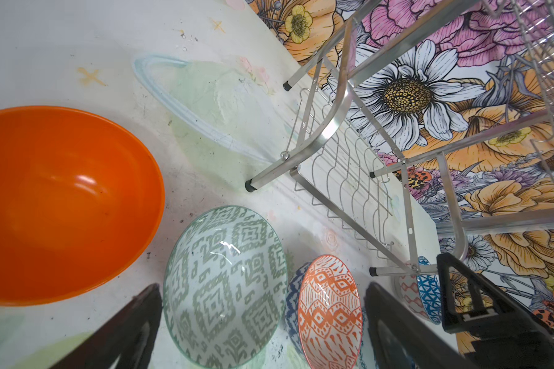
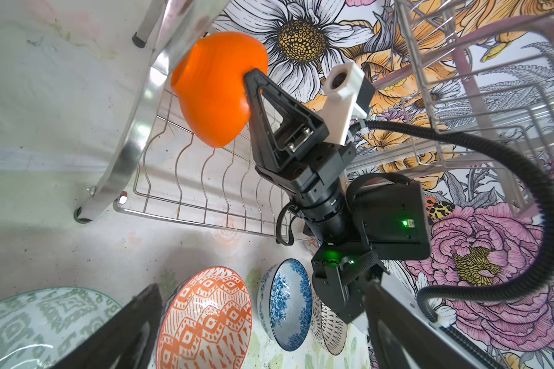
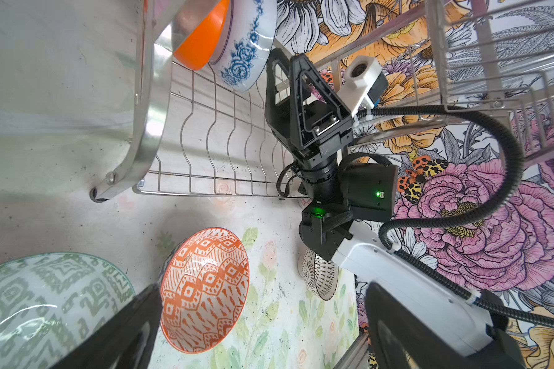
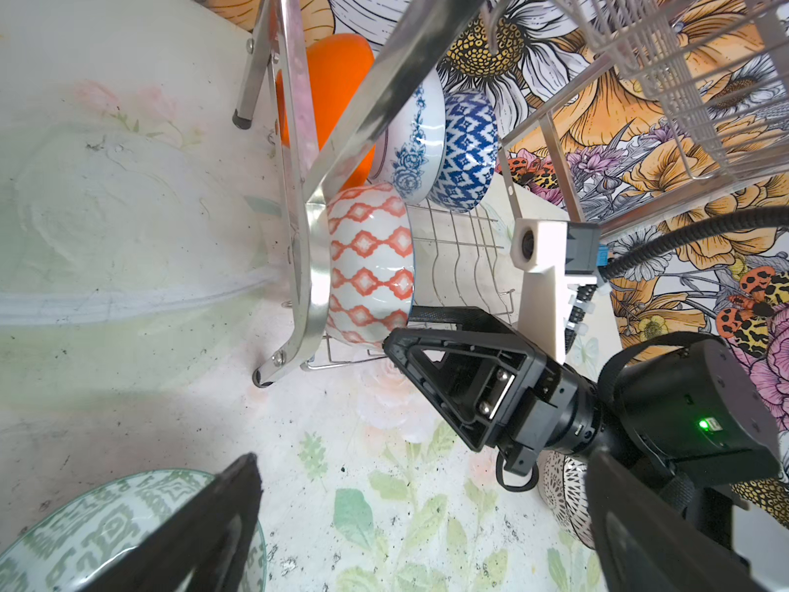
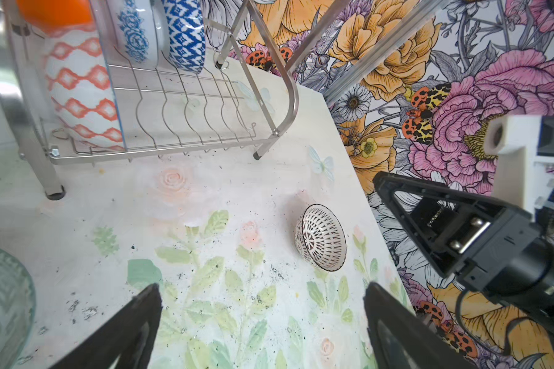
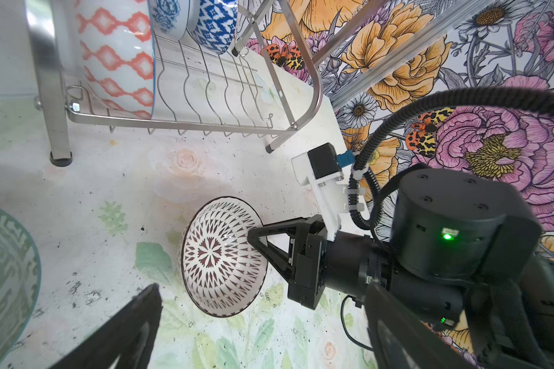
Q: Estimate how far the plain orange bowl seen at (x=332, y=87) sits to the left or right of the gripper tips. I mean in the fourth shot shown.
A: For the plain orange bowl seen at (x=332, y=87): 0.060m left.
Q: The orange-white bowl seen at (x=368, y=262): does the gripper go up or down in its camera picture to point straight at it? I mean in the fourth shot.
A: Up.
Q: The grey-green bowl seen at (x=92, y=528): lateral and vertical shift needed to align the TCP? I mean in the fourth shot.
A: Move 0.178m left and 0.103m down.
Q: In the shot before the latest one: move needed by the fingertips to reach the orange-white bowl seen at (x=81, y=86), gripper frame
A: To get to the orange-white bowl seen at (x=81, y=86): 0.144m left, 0.074m up and 0.120m forward.
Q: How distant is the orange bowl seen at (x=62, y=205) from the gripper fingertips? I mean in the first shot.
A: I estimate 0.176m.
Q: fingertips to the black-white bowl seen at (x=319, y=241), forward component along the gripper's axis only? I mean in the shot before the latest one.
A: That'd be 0.264m.
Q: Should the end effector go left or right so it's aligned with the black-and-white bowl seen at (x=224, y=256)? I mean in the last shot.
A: Looks like left.
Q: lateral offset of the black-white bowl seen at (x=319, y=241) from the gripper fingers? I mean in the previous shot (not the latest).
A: Approximately 0.118m right.
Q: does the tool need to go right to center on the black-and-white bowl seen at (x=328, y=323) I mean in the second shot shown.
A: Yes.
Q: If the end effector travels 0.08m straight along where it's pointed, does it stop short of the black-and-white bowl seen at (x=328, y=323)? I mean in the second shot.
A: Yes.
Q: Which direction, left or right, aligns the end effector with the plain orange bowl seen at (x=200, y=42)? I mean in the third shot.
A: From what I can see, left.
